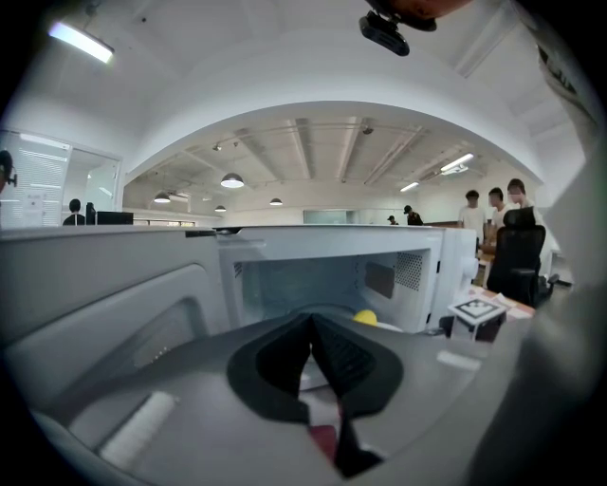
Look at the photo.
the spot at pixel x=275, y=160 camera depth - 11.6 ft.
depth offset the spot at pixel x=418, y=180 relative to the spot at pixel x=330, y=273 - 12.1 ft.
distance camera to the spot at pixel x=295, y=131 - 8.0 ft.
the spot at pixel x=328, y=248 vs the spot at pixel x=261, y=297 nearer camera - The spot at pixel x=328, y=248.
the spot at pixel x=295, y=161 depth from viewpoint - 12.0 ft.
